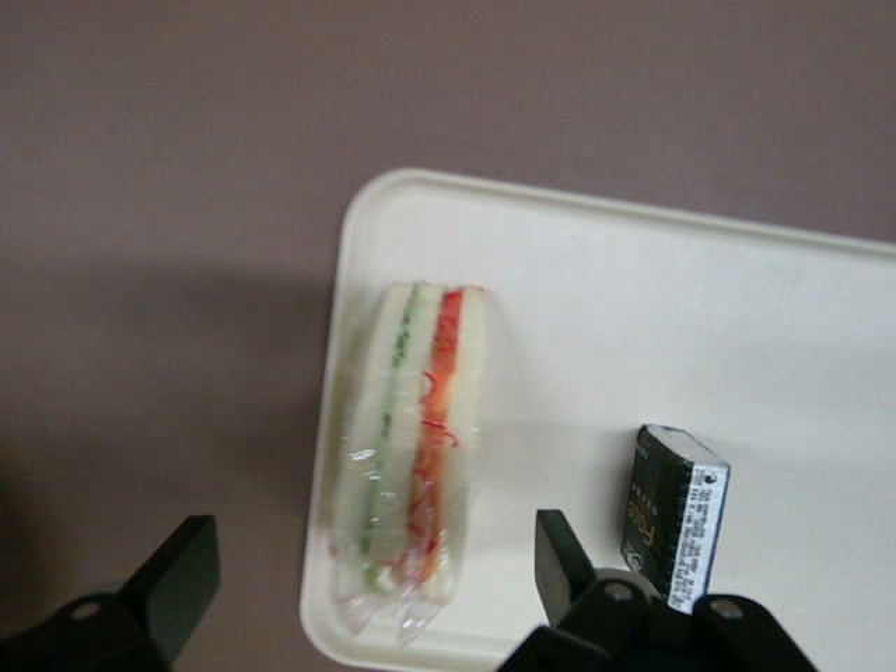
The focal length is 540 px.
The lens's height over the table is 279 millimetres.
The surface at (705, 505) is 63 millimetres above the table.
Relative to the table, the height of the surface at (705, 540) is 63 millimetres.
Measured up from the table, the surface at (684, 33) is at 0 millimetres.
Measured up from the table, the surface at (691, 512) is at 62 millimetres.
